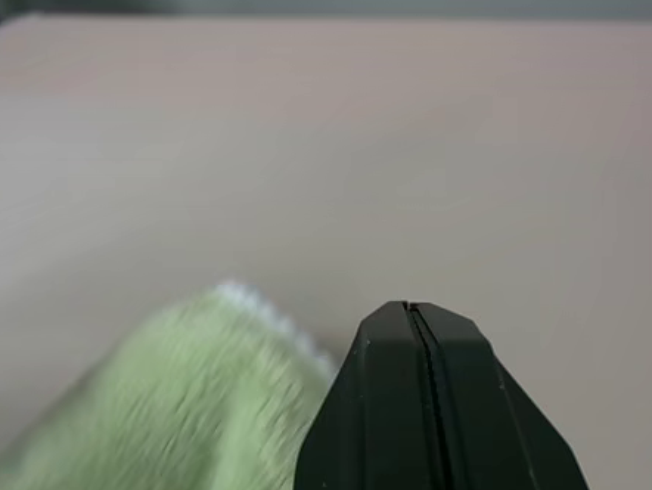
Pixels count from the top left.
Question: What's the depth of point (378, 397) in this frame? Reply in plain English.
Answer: Depth: 67 mm.

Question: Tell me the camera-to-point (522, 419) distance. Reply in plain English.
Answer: That's 66 mm.

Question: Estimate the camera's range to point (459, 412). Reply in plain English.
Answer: 65 mm from the camera.

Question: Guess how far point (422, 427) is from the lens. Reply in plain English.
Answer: Roughly 63 mm.

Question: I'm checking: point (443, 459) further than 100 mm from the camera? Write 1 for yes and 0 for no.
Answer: 0

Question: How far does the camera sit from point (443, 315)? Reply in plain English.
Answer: Approximately 80 mm.

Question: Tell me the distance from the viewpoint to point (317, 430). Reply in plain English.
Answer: 67 mm, roughly.

